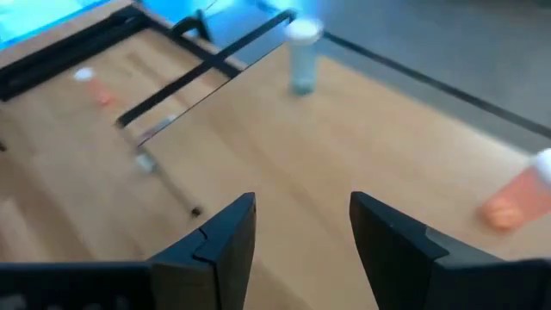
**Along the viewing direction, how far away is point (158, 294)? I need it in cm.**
Approximately 3.8 centimeters.

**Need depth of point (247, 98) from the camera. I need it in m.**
Approximately 0.267 meters.

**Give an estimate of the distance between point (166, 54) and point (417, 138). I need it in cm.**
Approximately 51.2 centimeters.

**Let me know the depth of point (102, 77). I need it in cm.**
Approximately 52.9 centimeters.

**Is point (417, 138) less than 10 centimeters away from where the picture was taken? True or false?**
False.

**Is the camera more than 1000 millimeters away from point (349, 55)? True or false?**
True.

